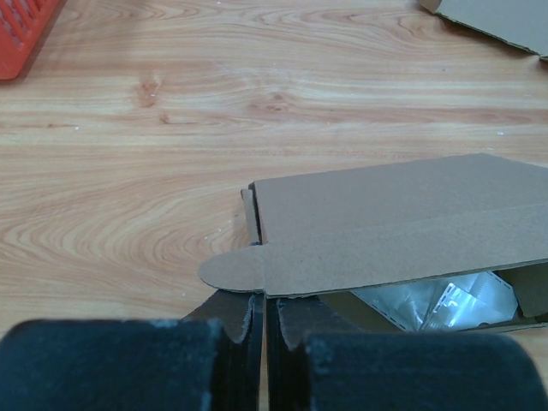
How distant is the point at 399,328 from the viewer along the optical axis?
0.169 metres

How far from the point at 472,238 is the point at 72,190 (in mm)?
208

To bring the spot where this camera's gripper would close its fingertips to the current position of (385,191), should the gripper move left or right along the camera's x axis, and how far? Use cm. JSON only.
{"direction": "right", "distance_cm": 5.2}

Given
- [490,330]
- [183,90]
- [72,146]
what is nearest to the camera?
[490,330]

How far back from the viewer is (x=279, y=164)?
8.85 inches

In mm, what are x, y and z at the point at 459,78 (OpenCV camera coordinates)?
(132, -90, 264)

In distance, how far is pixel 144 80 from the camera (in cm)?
26.6

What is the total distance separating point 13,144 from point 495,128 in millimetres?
312

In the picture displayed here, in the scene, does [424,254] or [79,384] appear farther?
[424,254]

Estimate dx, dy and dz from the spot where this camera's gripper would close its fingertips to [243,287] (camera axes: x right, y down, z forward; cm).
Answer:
(-0.4, 0.2, -5.4)

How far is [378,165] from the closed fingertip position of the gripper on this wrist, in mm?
90

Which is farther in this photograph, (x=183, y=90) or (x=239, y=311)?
(x=183, y=90)

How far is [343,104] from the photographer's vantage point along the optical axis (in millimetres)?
251

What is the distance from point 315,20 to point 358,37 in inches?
1.56

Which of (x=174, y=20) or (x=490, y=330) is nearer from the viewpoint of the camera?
(x=490, y=330)

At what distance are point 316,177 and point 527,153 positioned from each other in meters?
0.138

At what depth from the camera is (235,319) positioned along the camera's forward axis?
77mm

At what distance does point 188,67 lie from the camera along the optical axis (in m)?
0.273

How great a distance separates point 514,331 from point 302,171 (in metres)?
0.133

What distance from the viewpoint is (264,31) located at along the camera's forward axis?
295 mm

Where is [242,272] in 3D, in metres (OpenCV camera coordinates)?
(-0.009, 0.018, 0.101)

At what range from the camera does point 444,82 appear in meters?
0.262

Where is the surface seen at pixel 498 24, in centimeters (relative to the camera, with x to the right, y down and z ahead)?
(17.6, -14.2, 29.1)

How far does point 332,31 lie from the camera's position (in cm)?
29.4

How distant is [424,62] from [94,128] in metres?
0.237

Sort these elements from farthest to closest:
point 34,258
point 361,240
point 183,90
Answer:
1. point 183,90
2. point 34,258
3. point 361,240

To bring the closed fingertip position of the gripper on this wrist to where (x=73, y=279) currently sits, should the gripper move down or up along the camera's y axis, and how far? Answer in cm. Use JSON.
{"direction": "down", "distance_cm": 1.9}
